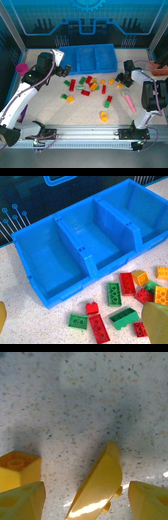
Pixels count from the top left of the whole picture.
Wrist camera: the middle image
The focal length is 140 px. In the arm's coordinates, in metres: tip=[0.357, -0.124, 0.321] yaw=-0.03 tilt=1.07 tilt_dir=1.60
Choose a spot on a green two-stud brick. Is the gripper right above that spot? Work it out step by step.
Green two-stud brick: pixel (78, 321)
Spot straight below the gripper: (85, 340)
Error right in the image ≈ -0.016 m
Error up in the image ≈ 0.040 m
Image right, in the arm's axes = (cos(yaw), sin(yaw)) = (cos(-0.03), sin(-0.03)) = (1.000, -0.030)
Image up, in the arm's axes = (-sin(yaw), cos(yaw)) = (0.030, 1.000)
Move = error right × image right + error up × image up = -0.016 × (1.000, -0.030) + 0.040 × (0.030, 1.000) = (-0.015, 0.040) m
Goal = tip + move = (0.357, -0.124) + (-0.015, 0.040) = (0.342, -0.084) m
Length of the move = √((-0.015)² + 0.040²) = 0.043 m
Lined up (within 0.02 m)? 0.043 ≥ 0.02, so no
